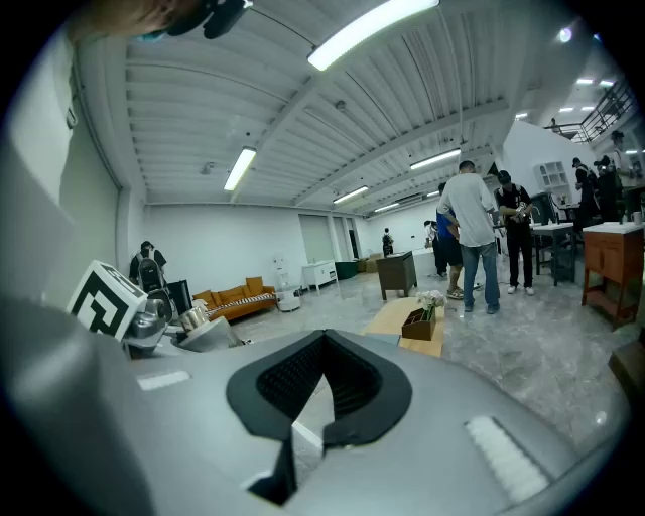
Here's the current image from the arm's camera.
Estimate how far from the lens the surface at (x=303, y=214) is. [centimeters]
Approx. 490 cm
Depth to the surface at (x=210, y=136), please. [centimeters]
Approx. 141 cm
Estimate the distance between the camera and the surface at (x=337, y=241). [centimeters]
Approx. 551 cm
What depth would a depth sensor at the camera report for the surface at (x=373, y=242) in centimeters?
Approx. 643 cm
